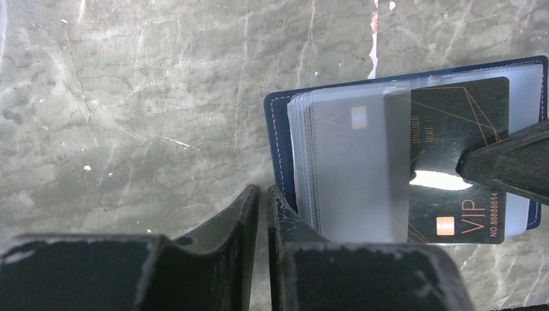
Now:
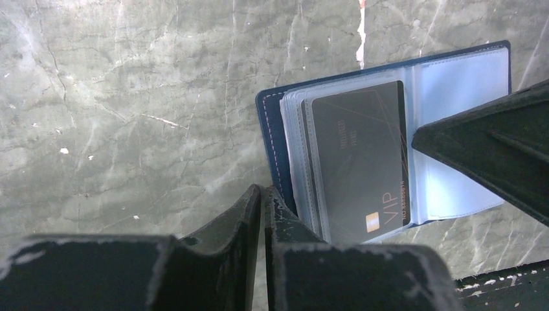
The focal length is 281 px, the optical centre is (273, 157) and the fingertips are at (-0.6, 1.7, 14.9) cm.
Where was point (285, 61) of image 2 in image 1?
[295, 86]
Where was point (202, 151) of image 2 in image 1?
[212, 172]
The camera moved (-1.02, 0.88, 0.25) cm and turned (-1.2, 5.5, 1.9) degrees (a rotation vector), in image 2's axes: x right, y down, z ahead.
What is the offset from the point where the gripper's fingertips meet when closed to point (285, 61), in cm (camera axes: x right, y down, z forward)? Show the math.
Same point in image 1: (295, 86)
Lens distortion: small
With the camera's turn undone = (295, 86) rotated by (1.2, -5.5, -1.9) degrees = (266, 80)
Shift in x = 266 − 285 = -19 px
Pixels from centre = 266 − 273 = -7 px
Depth = (focal length × move right − pixels from centre × move ahead) ÷ shift = (281 × (-1.02) − (-7) × 0.25) ÷ (-19) = (-286.62 − (-1.75)) ÷ (-19) = -284.87 ÷ (-19) = 15.0 cm
Right of the camera = (x − centre x) × depth ÷ focal length = (285 − 273) × 15.0 ÷ 281 = 0.6 cm
Down from the camera = (y − centre y) × depth ÷ focal length = (61 − 157) × 15.0 ÷ 281 = -5.1 cm
From the fingertips = (right, down, depth) − fingertips = (0.6, -5.1, 15.0) − (-0.6, 1.7, 14.9) = (1.2, -6.8, 0.1) cm
Between the fingers? no
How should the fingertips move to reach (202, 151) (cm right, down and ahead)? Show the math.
Same point in image 1: (212, 172)
Lens distortion: small
With the camera's turn undone = (212, 172) rotated by (1.2, -5.5, -1.9) degrees = (184, 169)
Shift in x = 184 − 202 = -18 px
Pixels from centre = 184 − 273 = -89 px
Depth = (focal length × move right − pixels from centre × move ahead) ÷ shift = (281 × (-1.02) − (-89) × 0.25) ÷ (-18) = (-286.62 − (-22.25)) ÷ (-18) = -264.37 ÷ (-18) = 14.7 cm
Right of the camera = (x − centre x) × depth ÷ focal length = (202 − 273) × 14.7 ÷ 281 = -3.7 cm
Down from the camera = (y − centre y) × depth ÷ focal length = (151 − 157) × 14.7 ÷ 281 = -0.3 cm
From the fingertips = (right, down, depth) − fingertips = (-3.7, -0.3, 14.7) − (-0.6, 1.7, 14.9) = (-3.1, -2.0, -0.2) cm
Between the fingers? maybe
